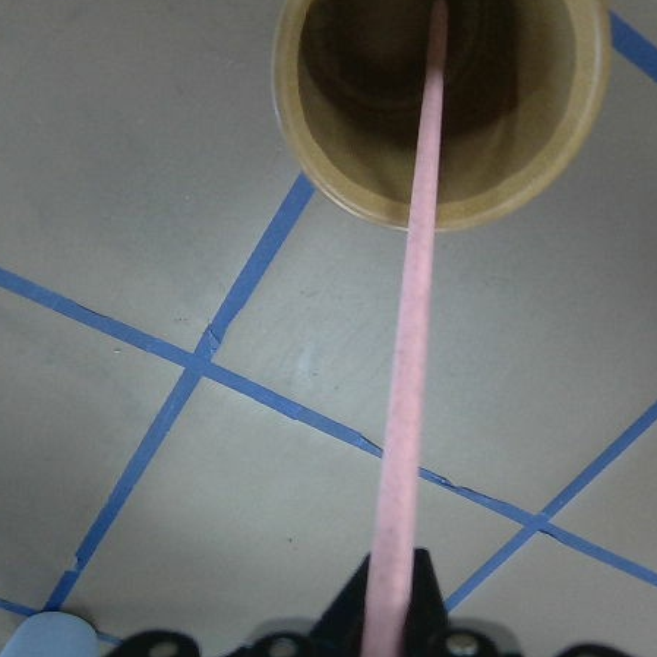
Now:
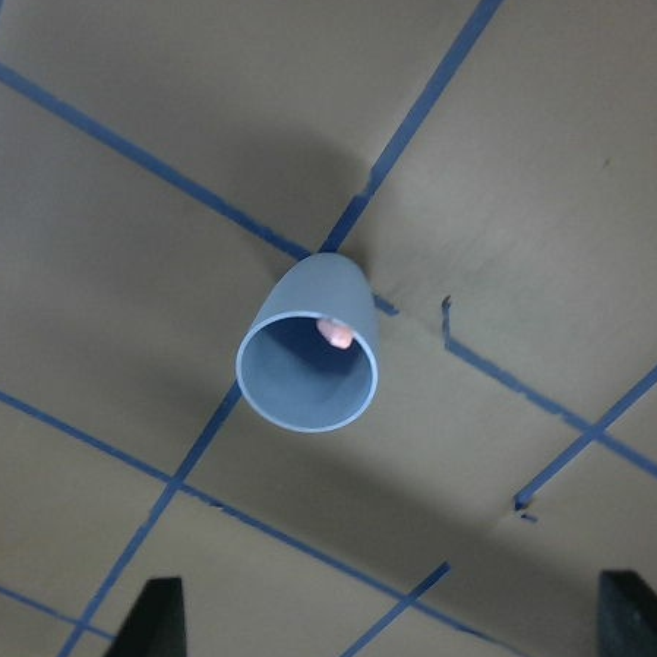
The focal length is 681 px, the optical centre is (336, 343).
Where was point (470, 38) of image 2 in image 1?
[140, 465]
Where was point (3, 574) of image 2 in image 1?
out of view
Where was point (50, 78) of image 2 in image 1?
out of view
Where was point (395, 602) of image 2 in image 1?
out of view
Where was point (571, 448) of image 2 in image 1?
out of view
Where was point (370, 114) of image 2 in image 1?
[63, 517]
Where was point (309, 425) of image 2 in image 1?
out of view
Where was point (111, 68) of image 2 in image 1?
out of view
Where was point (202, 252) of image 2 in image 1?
out of view
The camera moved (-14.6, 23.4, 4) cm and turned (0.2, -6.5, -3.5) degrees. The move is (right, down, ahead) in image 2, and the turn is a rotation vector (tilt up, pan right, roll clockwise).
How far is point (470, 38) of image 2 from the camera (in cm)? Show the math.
In image 1: (140, 465)
Lens distortion: small
Without the rotation = (140, 465) rotated by (-0.2, 6.5, 3.5) degrees = (214, 455)
Shift in y = 455 - 38 = 417 px
Pixels from centre = 455 - 343 = 112 px
Depth = (focal length * move down - pixels from centre * move ahead) / shift = (681 * 23.4 - 112 * 4) / 417 = (15935.4 - 448) / 417 = 15487.4 / 417 = 37.1 cm
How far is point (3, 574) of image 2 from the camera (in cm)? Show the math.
In image 1: out of view, so can't triangulate
Estimated depth: about 66.0 cm
